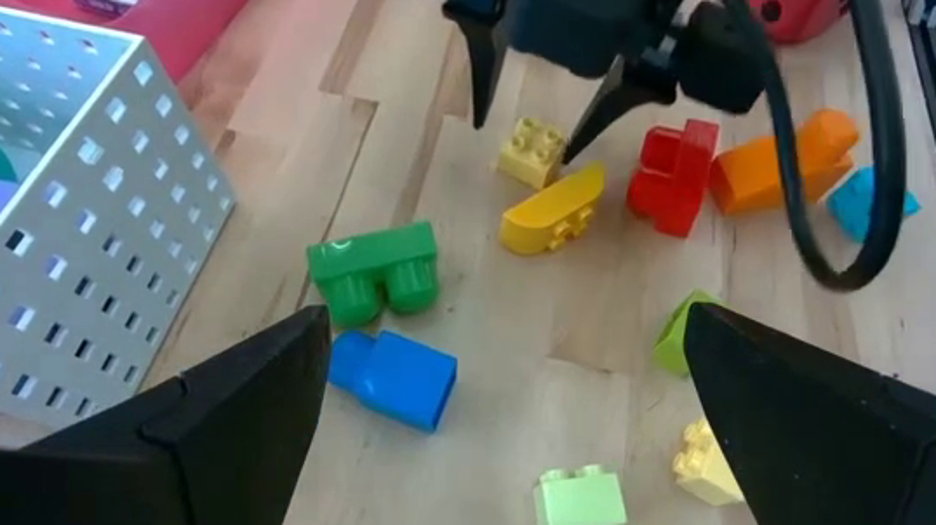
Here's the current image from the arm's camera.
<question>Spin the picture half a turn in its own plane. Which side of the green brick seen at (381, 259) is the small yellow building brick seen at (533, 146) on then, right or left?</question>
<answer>left</answer>
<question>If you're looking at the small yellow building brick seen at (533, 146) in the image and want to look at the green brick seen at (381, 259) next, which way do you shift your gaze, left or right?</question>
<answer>left</answer>
